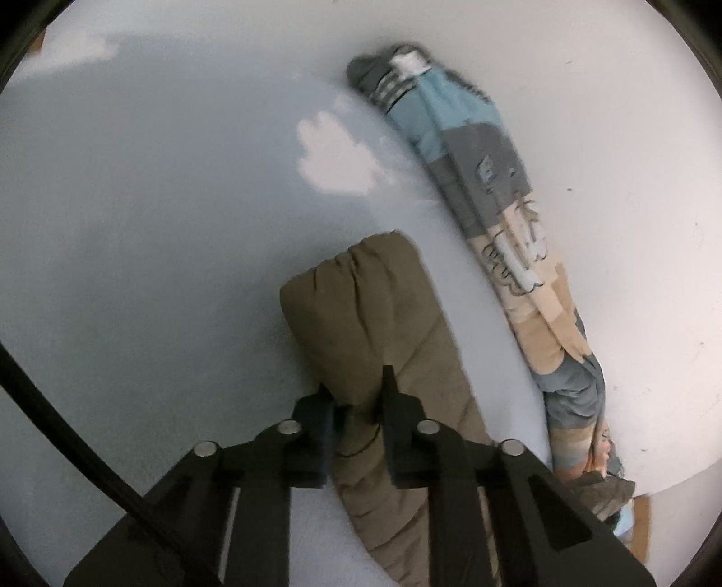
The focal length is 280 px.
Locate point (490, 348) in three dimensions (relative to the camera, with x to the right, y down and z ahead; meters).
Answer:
(0.177, 0.064, 0.342)

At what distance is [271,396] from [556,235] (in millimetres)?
935

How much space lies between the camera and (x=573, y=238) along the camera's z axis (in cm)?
68.2

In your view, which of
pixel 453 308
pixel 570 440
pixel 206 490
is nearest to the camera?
pixel 206 490

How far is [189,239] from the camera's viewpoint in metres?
0.127

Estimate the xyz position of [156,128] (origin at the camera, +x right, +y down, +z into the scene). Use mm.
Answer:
(-137, -116, 122)

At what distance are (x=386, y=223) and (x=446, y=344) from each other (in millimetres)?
135

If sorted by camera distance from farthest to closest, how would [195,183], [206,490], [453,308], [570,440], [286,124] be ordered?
1. [570,440]
2. [453,308]
3. [286,124]
4. [195,183]
5. [206,490]

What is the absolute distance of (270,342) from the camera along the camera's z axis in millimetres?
141

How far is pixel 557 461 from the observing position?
41.8cm

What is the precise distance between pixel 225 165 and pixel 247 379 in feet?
0.458

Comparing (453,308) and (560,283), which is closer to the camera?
(453,308)

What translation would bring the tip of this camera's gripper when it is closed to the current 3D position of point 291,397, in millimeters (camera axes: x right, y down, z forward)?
(-36, 16, 7)

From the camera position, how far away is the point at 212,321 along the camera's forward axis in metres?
0.123

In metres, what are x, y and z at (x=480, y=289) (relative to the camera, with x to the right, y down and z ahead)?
(0.178, -0.017, 0.383)

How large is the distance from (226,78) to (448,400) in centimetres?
34.4

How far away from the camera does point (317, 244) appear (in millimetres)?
191

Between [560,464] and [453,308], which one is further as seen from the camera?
[560,464]

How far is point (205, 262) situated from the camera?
130 millimetres

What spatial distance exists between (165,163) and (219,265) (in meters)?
0.079

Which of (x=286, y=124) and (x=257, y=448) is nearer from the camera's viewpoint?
(x=257, y=448)

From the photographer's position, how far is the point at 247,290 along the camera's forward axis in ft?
0.468

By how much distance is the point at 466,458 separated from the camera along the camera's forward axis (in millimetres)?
61

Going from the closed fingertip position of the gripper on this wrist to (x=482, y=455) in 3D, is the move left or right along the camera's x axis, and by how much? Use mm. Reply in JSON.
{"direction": "right", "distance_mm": 36}

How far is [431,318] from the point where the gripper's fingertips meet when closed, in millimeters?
76

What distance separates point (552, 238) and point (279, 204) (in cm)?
88.3

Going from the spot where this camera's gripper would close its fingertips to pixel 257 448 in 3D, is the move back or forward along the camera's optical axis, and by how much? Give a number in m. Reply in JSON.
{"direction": "back", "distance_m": 0.066}
